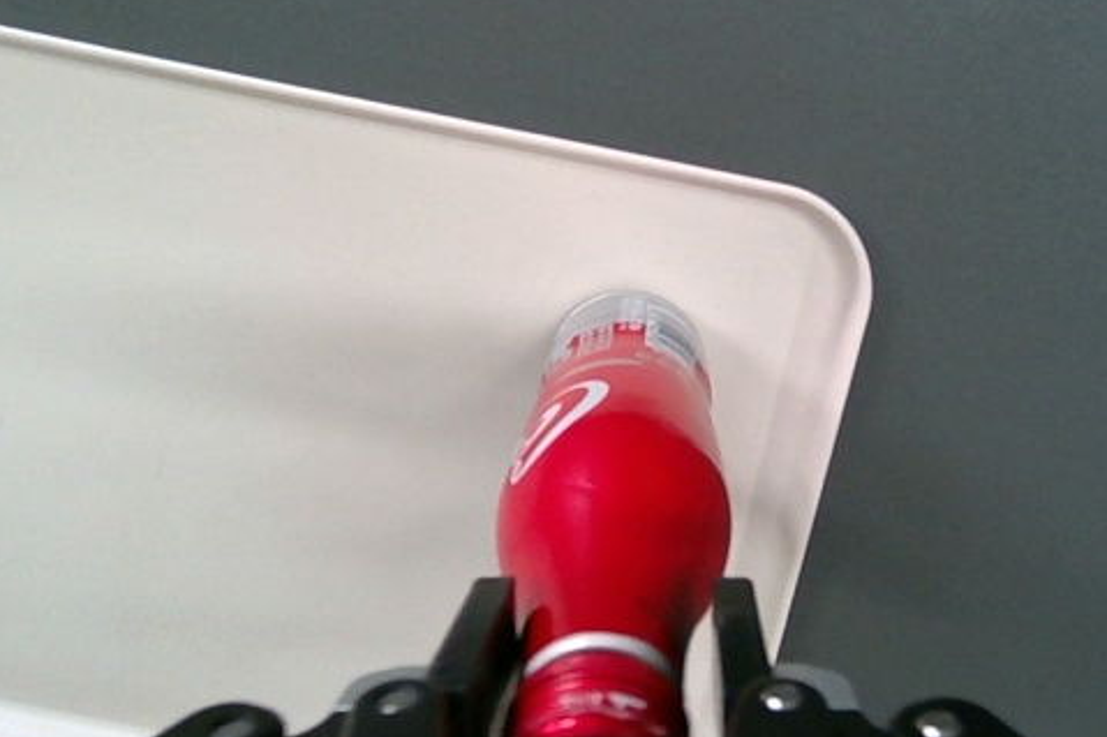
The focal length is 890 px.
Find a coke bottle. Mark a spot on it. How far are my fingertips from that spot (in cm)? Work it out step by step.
Where the fingertips would meet: at (601, 626), depth ≈ 15.5 cm
Coke bottle: at (613, 502), depth ≈ 14.3 cm
Ahead = object depth − fingertip depth = 14.3 − 15.5 = -1.2 cm
Right of the fingertips ≈ 0.3 cm
Down from the fingertips ≈ -2.4 cm
Total distance = √(ahead² + right² + down²) = √((-1.2)² + 0.3² + (-2.4)²) = 2.7 cm
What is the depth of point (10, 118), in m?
0.278
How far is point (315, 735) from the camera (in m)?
0.105
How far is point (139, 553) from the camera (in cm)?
31.2
